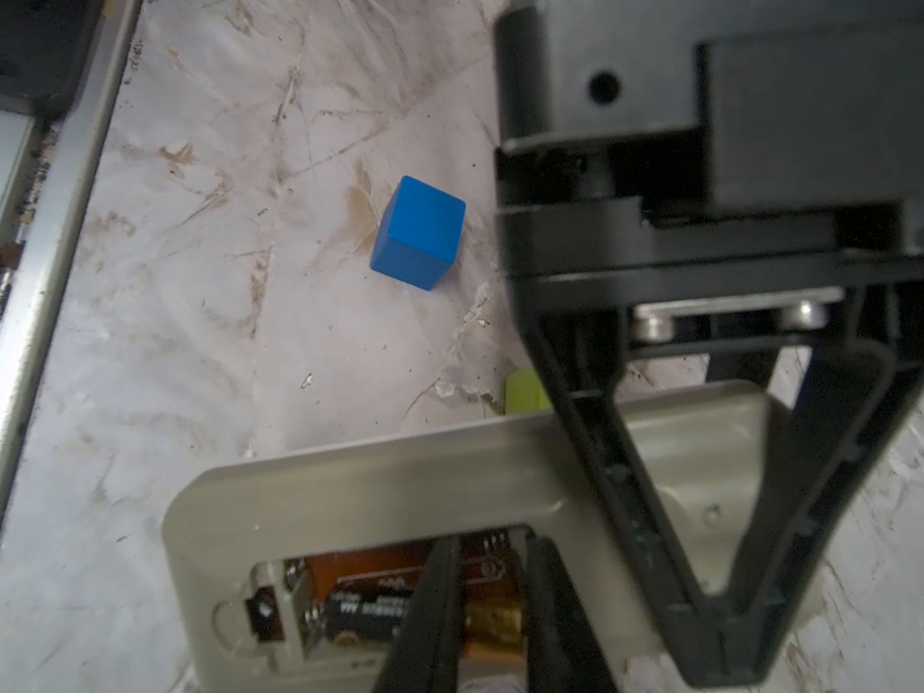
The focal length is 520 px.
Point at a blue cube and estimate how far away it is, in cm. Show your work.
Position in the image: (416, 246)
Opposite edges: (402, 280), (438, 190)
Apparent size = √((438 - 402)² + (280 - 190)²) = 97 px
Actual size ≈ 4.0 cm
Distance from the camera = focal length · actual size / apparent size = 520 · 4.0 / 97 = 21.4 cm
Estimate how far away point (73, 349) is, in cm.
16.9
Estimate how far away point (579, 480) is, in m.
0.10
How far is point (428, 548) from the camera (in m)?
0.11
